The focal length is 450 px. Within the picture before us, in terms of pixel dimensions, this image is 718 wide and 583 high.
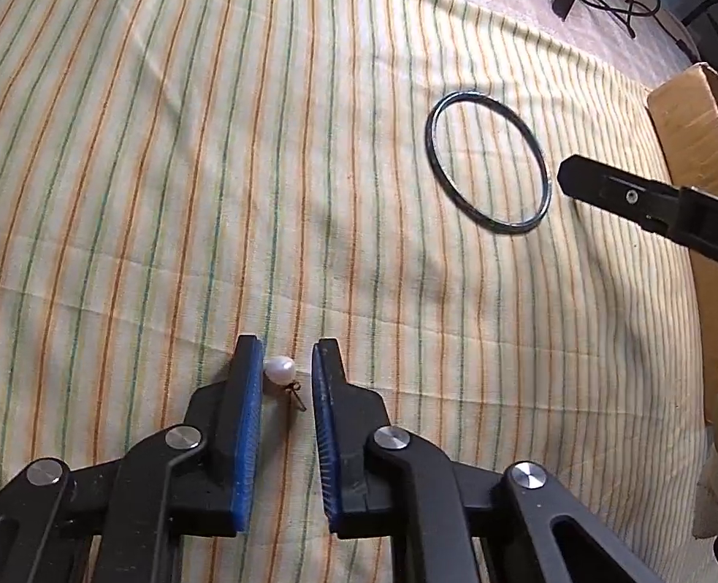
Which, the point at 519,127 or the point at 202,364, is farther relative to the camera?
the point at 519,127

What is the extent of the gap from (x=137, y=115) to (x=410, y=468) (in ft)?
0.433

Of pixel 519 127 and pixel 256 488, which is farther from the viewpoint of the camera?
pixel 519 127

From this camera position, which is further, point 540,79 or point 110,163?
point 540,79

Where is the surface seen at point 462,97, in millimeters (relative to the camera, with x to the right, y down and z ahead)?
(51, -88, 194)

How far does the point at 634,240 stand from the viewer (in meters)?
0.230

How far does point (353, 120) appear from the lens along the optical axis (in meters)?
0.164

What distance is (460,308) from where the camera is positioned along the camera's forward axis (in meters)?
0.167

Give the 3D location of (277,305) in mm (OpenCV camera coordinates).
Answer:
(-25, 4, 137)

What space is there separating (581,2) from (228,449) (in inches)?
16.81

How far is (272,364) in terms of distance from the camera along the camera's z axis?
0.130m

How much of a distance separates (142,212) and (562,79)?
246mm

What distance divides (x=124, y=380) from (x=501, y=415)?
13.3 cm

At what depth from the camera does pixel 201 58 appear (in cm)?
14.1

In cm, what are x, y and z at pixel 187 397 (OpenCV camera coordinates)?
(-4.8, 3.1, 12.0)

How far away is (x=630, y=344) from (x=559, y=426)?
7.3 centimetres

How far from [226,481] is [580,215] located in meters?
0.208

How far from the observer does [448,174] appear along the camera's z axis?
0.586 ft

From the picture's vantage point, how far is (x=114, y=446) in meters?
0.108

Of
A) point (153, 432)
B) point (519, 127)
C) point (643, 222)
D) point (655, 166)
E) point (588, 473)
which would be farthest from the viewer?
point (655, 166)

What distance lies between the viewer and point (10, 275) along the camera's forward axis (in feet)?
0.333

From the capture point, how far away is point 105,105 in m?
0.123

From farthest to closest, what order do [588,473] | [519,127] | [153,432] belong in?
[519,127] → [588,473] → [153,432]
